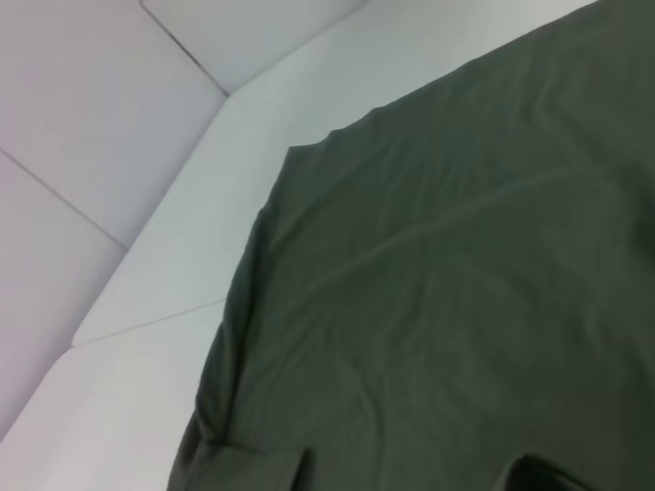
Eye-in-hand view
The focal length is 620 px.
In three-dimensional space, how far apart are the surface at (x=409, y=302) and the surface at (x=478, y=18)?
A: 38.1 centimetres
B: 53.7 centimetres
=> A
quick q: the surface at (x=605, y=84) under 110 centimetres from the cam?
A: No
B: Yes
=> B
How far away does the surface at (x=203, y=21) sit from the point where this was shot?
A: 108.5 centimetres
B: 225.6 centimetres
=> A
Work out whether the surface at (x=241, y=191) or the surface at (x=441, y=241) is the more distant one.
A: the surface at (x=241, y=191)
B: the surface at (x=441, y=241)
=> A
What's the range from the camera to the surface at (x=409, y=302)?
A: 65.2 centimetres
B: 42.4 centimetres
=> B
What depth would a depth sensor at the camera report for the surface at (x=310, y=341)?
A: 47.2 centimetres
B: 27.3 centimetres
=> A
Estimate the true distance between the surface at (x=441, y=241) and the surface at (x=310, y=341).
A: 7.0 centimetres
B: 12.4 centimetres
=> B
Measure the surface at (x=241, y=191) to the surface at (x=203, y=21), straight line.
A: 147.3 centimetres
B: 79.8 centimetres
C: 271.8 centimetres
D: 43.2 centimetres
=> D
